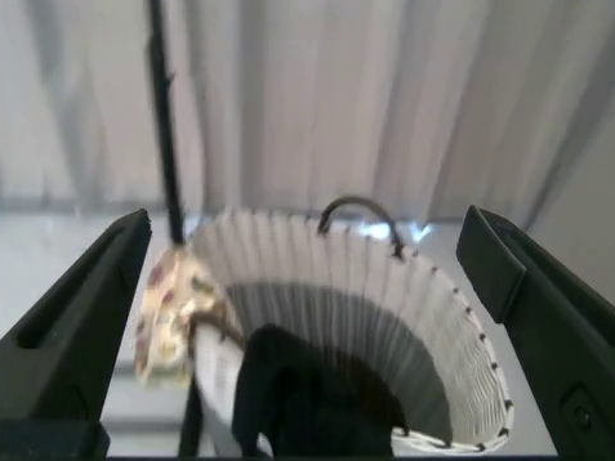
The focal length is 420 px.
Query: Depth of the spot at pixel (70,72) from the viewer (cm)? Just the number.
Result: 124.0
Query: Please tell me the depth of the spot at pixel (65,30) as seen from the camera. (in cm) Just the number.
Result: 117.2
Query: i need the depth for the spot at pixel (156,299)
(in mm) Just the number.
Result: 537
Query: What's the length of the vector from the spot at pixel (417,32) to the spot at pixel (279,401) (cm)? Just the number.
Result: 113.2
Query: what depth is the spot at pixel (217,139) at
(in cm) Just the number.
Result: 135.4
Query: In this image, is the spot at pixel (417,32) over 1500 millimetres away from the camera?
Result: no
